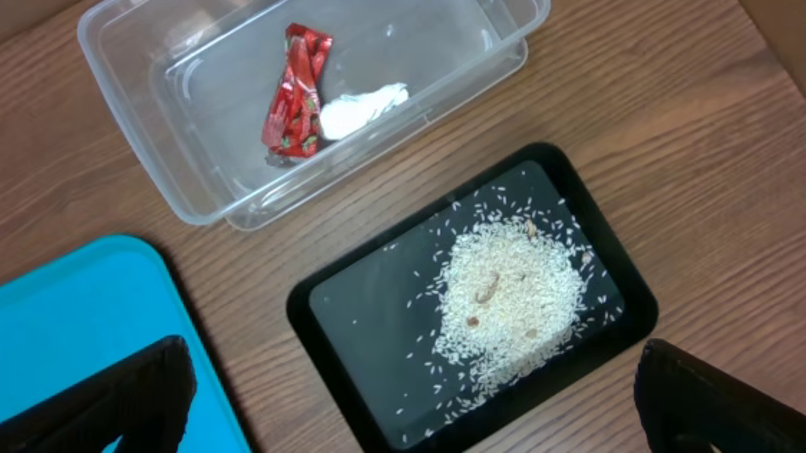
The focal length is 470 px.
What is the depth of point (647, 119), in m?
0.439
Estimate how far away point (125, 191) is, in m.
0.435
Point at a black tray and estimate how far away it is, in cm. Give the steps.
Position in the image: (360, 317)
Endpoints: (333, 395), (609, 229)
Apparent span = √((609 − 333)² + (395 − 229)²) = 322 px
Actual span ≈ 28.3 cm
Distance from the camera = focal length × actual span / apparent span = 470 × 28.3 / 322 = 41.3 cm
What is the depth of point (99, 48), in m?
0.343
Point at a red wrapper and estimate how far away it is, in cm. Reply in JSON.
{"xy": [293, 121], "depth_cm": 40.1}
